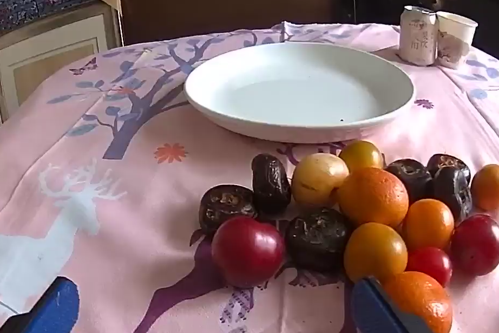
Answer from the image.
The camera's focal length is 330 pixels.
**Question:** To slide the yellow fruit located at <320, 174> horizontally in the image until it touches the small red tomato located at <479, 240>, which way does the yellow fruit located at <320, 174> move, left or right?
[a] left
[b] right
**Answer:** b

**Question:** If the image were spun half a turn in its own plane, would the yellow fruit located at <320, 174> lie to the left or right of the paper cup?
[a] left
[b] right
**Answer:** b

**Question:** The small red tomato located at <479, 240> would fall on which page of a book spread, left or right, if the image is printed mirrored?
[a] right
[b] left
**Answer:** b

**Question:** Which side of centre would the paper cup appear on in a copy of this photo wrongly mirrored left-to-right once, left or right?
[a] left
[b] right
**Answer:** a

